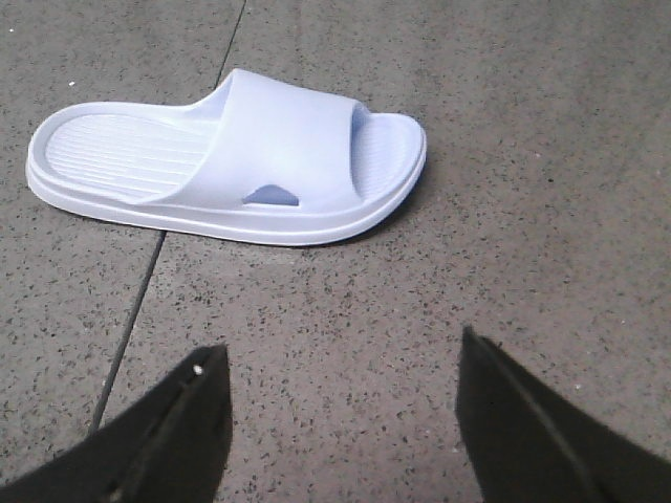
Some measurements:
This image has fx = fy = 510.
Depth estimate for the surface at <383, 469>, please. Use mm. ~220 mm
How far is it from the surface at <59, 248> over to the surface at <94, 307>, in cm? ~5.1 cm
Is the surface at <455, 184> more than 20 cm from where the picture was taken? yes
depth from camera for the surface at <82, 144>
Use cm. ~31.6 cm
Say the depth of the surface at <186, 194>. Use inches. ~11.0 in
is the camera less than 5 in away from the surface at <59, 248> no
